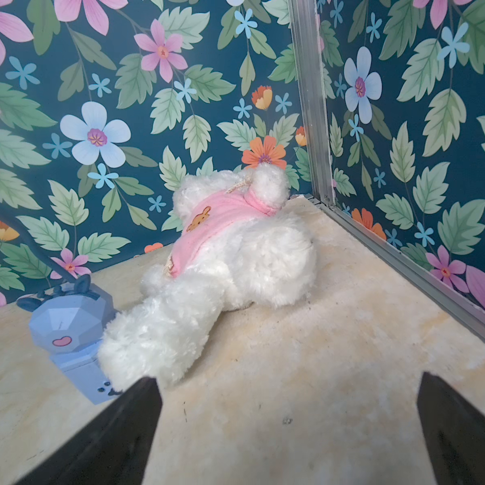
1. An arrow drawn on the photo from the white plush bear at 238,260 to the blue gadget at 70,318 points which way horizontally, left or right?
left
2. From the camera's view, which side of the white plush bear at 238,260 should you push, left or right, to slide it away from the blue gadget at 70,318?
left
